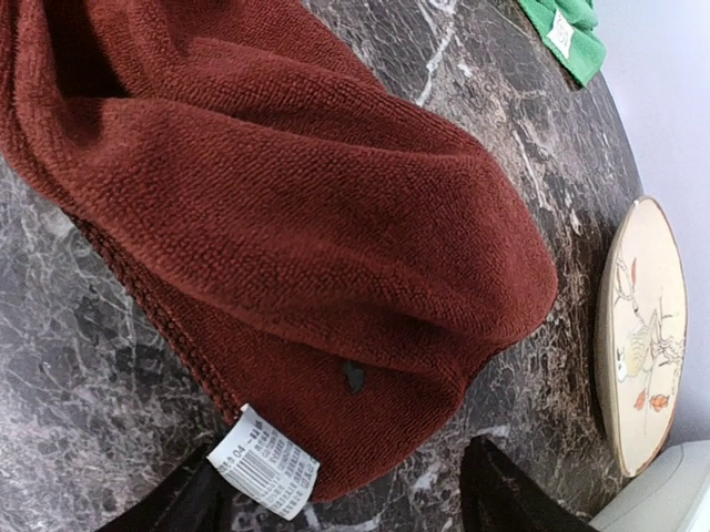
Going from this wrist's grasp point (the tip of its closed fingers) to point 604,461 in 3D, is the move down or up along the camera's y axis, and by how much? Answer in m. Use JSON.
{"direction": "down", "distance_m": 0.087}

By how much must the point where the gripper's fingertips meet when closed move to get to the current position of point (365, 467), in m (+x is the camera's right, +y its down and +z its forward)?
(0.006, 0.009, 0.011)

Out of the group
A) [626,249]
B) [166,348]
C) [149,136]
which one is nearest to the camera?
[149,136]

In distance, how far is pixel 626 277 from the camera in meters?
0.21

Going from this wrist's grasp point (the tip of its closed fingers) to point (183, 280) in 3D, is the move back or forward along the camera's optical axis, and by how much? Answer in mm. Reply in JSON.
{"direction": "back", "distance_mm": 18}

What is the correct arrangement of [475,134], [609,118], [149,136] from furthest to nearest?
1. [609,118]
2. [475,134]
3. [149,136]

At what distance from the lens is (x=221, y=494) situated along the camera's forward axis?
7.7 cm

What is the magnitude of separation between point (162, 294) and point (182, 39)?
69mm

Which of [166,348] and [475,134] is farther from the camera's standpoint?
[475,134]

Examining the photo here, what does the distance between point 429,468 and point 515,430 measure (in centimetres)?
5.3

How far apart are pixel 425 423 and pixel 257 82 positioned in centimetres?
11.1

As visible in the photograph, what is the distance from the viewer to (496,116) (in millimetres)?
169

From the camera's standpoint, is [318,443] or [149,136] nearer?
[149,136]

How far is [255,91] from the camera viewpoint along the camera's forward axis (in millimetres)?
88

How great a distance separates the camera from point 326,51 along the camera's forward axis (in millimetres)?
109

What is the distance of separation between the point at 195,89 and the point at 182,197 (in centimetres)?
3.0

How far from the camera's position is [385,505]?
0.12 meters

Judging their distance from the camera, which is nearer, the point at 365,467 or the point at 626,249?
the point at 365,467

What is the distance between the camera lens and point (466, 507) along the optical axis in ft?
0.26

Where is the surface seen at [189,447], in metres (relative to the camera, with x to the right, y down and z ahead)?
(-0.044, 0.051, 0.093)

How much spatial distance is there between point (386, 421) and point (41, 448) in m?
0.10

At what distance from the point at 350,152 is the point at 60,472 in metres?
0.12

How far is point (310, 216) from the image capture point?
0.09 meters

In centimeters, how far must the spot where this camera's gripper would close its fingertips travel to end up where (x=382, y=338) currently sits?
3.5

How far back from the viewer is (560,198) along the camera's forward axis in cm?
18.9

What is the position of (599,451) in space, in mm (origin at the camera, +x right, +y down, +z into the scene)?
(175, 127, 199)

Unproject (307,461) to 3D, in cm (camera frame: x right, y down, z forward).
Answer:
(-1.0, 5.4, 9.6)
